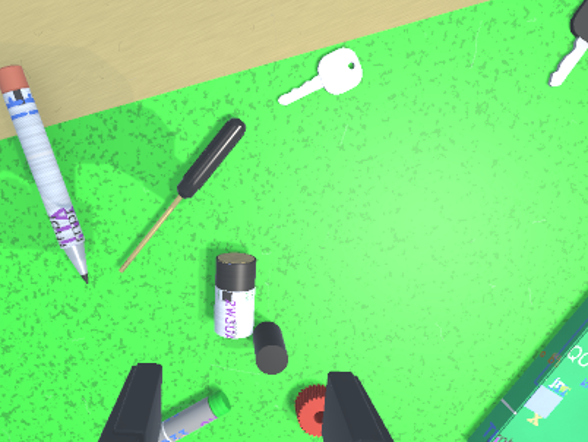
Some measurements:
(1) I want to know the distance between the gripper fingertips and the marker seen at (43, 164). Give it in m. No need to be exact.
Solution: 0.20
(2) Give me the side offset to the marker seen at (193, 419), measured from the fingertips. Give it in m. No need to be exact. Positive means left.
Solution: 0.03
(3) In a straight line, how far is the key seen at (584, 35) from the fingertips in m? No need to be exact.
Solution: 0.30
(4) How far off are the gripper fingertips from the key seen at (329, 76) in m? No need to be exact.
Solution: 0.21
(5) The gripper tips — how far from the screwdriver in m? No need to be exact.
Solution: 0.16
